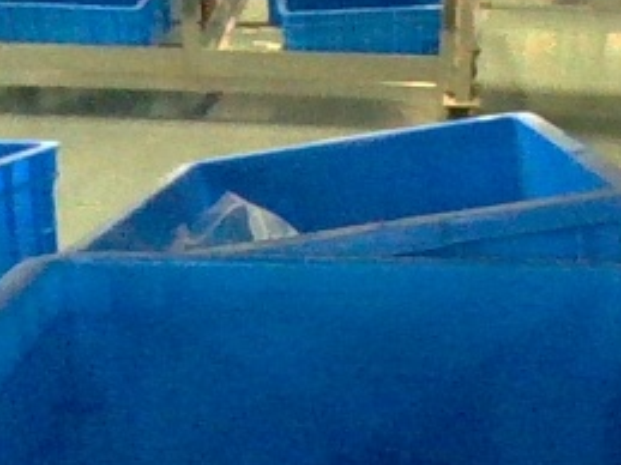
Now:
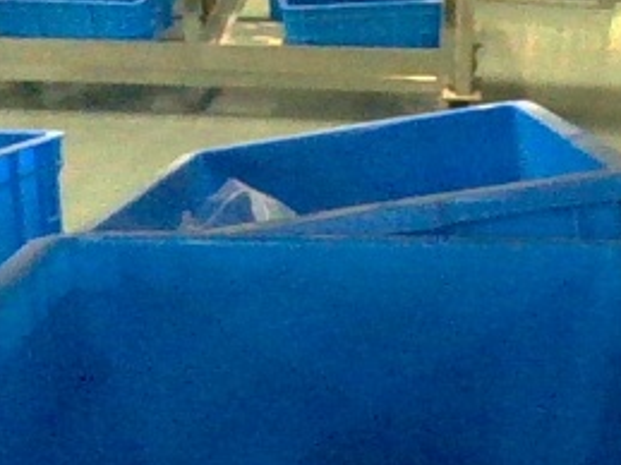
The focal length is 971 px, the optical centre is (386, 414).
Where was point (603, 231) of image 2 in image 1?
[607, 253]
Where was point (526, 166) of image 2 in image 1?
[528, 183]
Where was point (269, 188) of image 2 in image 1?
[267, 201]
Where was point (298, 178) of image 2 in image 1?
[296, 191]
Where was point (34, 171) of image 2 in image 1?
[28, 182]
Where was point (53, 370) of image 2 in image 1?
[43, 396]
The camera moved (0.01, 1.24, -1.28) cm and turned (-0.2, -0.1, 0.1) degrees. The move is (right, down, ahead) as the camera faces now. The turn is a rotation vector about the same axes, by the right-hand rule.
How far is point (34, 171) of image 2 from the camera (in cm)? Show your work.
In image 1: (28, 182)
Lens distortion: small
Corrected for the turn = (28, 182) rotated by (0.2, 0.1, -0.1) degrees = (29, 179)
Disparity in y = 179 - 171 = 8 px, too small to triangulate
Estimated depth: about 91.8 cm
